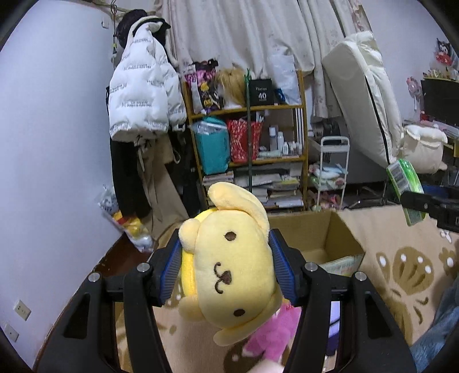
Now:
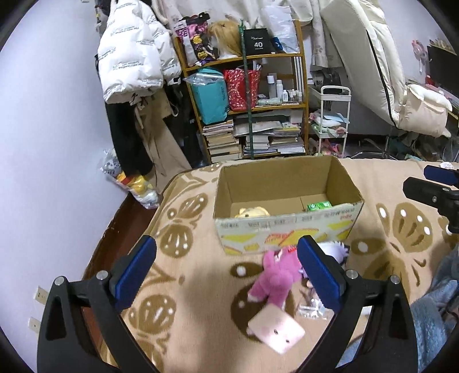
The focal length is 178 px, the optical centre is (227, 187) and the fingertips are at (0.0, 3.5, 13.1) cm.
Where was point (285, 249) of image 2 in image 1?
[284, 307]
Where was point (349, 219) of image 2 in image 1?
[350, 272]
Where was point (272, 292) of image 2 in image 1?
[269, 347]
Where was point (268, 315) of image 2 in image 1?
[262, 368]
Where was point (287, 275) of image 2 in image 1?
[284, 331]
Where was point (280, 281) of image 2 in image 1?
[277, 337]
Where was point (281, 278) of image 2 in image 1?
[279, 334]
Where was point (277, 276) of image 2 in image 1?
[275, 332]
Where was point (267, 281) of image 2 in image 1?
[264, 337]
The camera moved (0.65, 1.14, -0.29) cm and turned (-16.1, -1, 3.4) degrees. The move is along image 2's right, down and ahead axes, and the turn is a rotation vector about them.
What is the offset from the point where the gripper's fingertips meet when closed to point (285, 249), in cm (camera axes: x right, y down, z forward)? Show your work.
In image 1: (284, 307)
Lens distortion: too large to triangulate
Estimated depth ≈ 27.1 cm
Right of the camera ≈ 9.8 cm
Down from the camera ≈ 10.4 cm
From the fingertips = (right, down, depth) − fingertips = (9.8, 10.4, 27.1) − (0.0, 3.5, 13.1) = (9.8, 6.9, 14.0) cm
Between the fingers? no
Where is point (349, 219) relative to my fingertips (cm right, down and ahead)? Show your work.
In image 1: (350, 272)
Lens distortion: too large to triangulate
Estimated depth ≈ 24.4 cm
Right of the camera ≈ 20.8 cm
Down from the camera ≈ 5.6 cm
From the fingertips = (right, down, depth) − fingertips = (20.8, 5.6, 24.4) − (0.0, 3.5, 13.1) = (20.8, 2.1, 11.3) cm
Between the fingers? no
